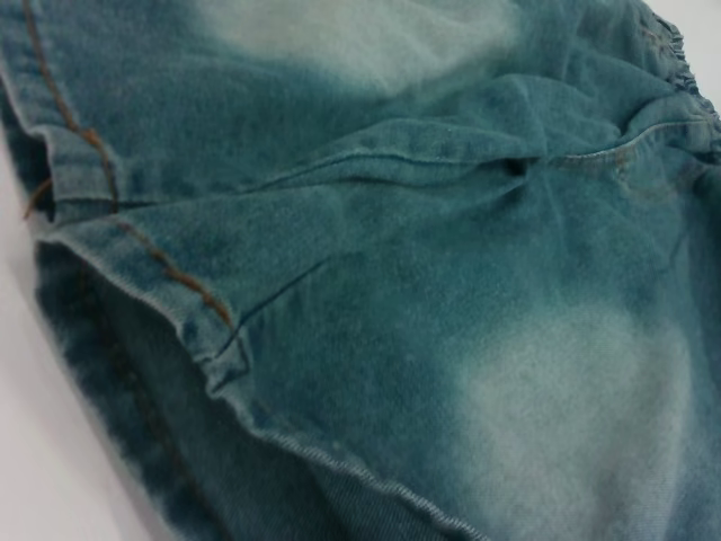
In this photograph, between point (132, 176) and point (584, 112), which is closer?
point (132, 176)

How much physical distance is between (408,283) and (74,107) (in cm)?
12.5

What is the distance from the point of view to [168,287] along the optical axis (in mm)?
178

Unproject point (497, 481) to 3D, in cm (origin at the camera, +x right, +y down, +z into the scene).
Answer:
(4.8, 6.9, 22.9)

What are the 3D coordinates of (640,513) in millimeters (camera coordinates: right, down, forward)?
(103, 86, 249)

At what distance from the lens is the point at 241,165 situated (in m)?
0.24

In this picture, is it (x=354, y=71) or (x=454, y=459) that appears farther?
(x=354, y=71)

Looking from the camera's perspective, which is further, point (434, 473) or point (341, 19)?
point (341, 19)

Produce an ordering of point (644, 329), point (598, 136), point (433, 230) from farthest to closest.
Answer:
point (598, 136), point (644, 329), point (433, 230)

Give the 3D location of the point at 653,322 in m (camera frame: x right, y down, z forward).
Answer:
(0.145, 0.024, 0.334)

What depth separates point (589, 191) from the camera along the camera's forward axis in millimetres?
367

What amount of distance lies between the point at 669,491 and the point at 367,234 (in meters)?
0.15

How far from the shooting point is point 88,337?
182 mm

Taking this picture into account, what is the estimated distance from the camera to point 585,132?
0.38 meters

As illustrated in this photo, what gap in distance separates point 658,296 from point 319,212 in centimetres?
20.9

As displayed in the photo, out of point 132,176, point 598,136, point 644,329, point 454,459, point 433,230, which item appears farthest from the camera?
point 598,136

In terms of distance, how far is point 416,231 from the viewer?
10.35 inches

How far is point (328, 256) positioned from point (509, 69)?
0.650 feet

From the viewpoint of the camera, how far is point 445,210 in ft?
0.91

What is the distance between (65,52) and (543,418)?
0.21 metres

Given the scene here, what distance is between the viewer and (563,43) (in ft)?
1.31

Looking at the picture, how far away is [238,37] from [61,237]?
13.8 centimetres

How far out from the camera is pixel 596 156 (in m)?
0.37
